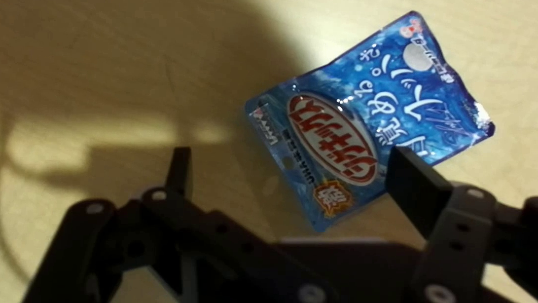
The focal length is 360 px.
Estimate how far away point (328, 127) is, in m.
0.222
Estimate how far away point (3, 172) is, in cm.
24.3
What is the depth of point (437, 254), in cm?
8.2
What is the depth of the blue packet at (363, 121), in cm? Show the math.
Real span ≈ 11.9 cm
Endpoints: (280, 168), (454, 70)
Apparent span = sqrt((454 - 280)^2 + (168 - 70)^2) = 200 px
Depth = focal length * real span / apparent span = 360 * 11.9 / 200 = 21.4 cm
